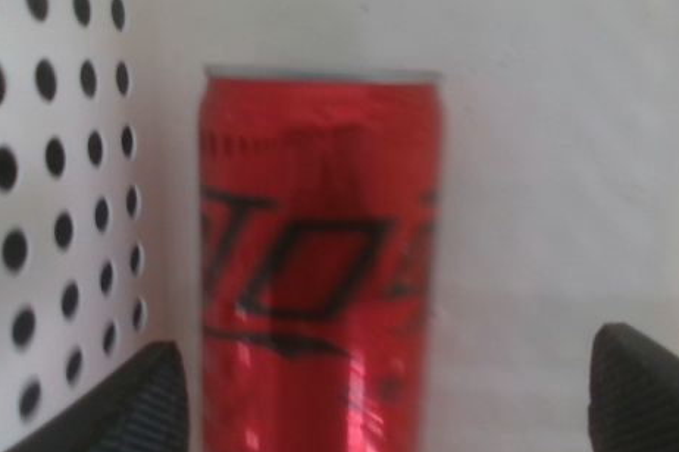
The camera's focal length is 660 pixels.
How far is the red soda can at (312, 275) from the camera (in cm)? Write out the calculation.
Real size ≈ 5.6 cm
Opposite edges: (203, 275), (428, 275)
Apparent size = 428 − 203 = 225 px
Distance from the camera = focal length × real size ÷ apparent size = 660 × 5.6 ÷ 225 = 16.4 cm
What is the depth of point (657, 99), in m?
0.191
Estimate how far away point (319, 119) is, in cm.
14.7
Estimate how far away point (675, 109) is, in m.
0.192
